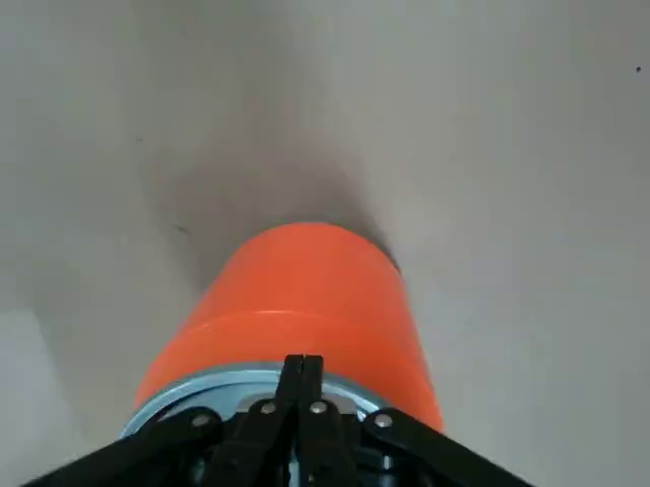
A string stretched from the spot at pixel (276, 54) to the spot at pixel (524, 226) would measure 25.2cm.
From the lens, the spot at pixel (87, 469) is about 8.5cm away.
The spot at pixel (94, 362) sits 40.5cm from the camera.
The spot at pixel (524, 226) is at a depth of 34.2cm.
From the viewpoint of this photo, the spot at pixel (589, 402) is 39.9cm away.
